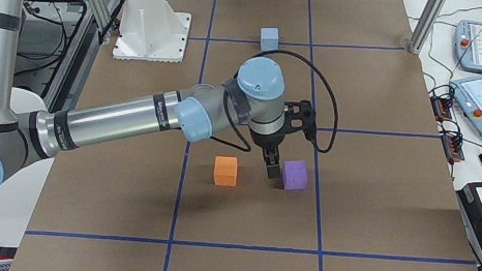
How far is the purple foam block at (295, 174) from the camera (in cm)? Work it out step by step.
Real span ≈ 8.5 cm
Edge pixels: (295, 160), (295, 189)
Span in the image = 189 − 160 = 29 px
Focal length ≈ 380 px
Depth = focal length × real span / span in the image = 380 × 8.5 / 29 = 111.4 cm
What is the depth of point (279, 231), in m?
1.04
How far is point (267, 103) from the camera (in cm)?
65.6
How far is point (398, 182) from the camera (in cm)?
112.1
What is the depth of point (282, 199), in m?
1.09
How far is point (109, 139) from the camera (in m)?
0.75
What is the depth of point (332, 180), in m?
1.13
